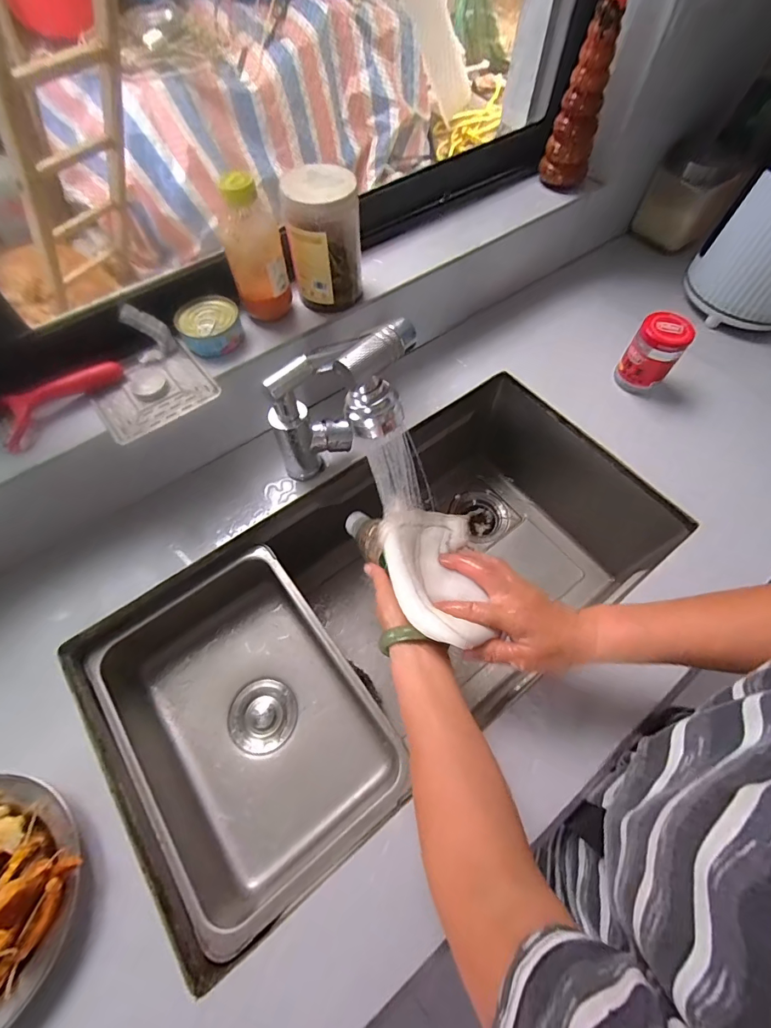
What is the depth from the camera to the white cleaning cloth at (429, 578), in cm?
45.4
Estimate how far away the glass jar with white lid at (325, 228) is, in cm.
51.2
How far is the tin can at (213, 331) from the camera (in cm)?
52.0
